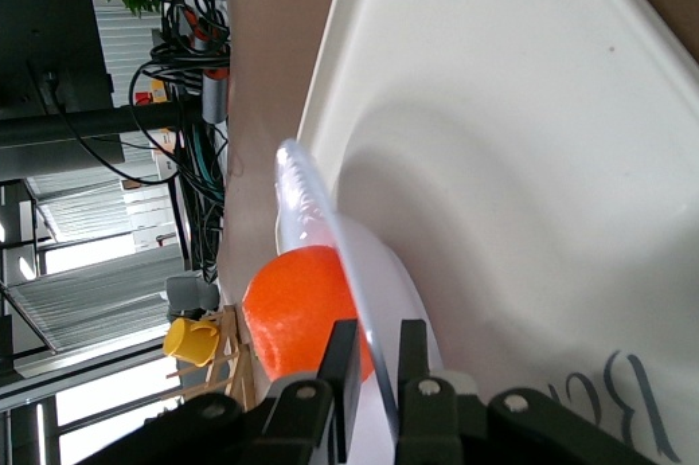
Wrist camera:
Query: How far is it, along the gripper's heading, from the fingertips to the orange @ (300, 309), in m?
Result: around 0.061 m
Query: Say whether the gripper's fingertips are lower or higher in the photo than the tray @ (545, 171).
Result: lower
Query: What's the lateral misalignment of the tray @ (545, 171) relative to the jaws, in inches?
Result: right by 1.9 in
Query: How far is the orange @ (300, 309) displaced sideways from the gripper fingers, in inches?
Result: left by 1.5 in
